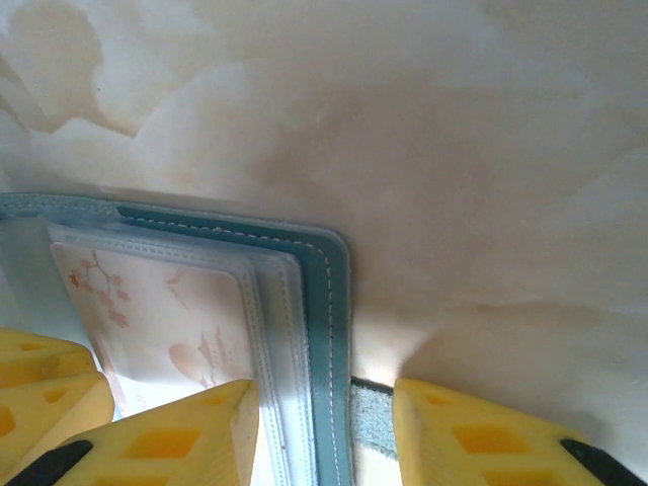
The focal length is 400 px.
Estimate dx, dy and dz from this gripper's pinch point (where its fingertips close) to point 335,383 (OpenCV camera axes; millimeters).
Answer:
(2, -3, 0)

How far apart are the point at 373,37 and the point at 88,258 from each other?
8.0cm

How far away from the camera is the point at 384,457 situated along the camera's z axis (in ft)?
0.35

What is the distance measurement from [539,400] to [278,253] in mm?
61

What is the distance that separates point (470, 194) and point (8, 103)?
0.358 feet

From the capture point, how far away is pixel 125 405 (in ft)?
0.40

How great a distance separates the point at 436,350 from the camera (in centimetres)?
8.4

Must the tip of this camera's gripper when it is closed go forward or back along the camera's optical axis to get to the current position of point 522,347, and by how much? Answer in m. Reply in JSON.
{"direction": "back", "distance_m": 0.017}

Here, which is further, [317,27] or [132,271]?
[132,271]

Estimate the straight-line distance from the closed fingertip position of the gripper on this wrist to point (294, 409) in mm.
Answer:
11

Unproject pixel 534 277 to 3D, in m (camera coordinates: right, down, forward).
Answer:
(0.036, 0.005, 0.069)

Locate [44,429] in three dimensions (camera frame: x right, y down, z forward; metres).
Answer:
(-0.058, 0.038, 0.082)

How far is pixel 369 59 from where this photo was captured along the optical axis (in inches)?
2.45

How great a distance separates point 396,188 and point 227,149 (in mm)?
35

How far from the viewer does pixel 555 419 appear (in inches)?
3.19

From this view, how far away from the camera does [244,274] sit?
0.08m

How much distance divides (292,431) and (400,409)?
33 millimetres

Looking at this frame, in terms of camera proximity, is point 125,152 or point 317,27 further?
point 125,152

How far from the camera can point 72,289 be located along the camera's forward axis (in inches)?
4.02

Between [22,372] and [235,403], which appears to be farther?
[22,372]

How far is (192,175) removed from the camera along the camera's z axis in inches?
3.38

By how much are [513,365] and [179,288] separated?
0.235 feet

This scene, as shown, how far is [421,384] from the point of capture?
0.09 metres

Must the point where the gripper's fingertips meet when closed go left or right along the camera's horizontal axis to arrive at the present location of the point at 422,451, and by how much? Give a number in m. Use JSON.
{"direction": "right", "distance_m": 0.017}

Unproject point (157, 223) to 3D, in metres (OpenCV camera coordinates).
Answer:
(-0.038, -0.006, 0.091)
